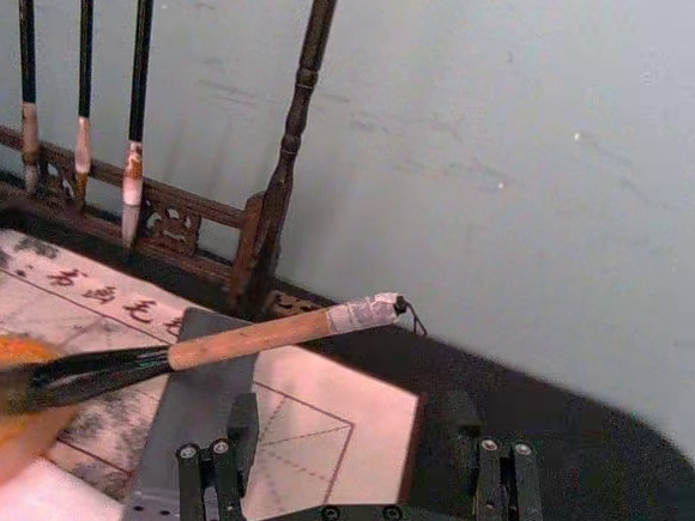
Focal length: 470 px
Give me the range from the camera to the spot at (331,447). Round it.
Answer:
30 cm
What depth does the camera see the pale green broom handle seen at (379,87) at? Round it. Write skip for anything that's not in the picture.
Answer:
skip
